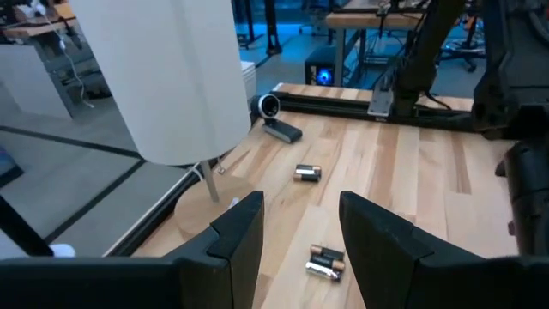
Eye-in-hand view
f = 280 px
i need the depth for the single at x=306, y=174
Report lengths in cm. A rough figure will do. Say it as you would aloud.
fifty-four centimetres
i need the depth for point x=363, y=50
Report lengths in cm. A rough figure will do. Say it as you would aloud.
two hundred eighty centimetres
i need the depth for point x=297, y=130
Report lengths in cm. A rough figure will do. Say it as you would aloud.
sixty-six centimetres
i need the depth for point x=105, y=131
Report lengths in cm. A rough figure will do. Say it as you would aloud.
two hundred sixty-three centimetres
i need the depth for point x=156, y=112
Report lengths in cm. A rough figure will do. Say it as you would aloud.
twenty-nine centimetres
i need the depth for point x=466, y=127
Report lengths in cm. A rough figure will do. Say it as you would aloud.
sixty-two centimetres
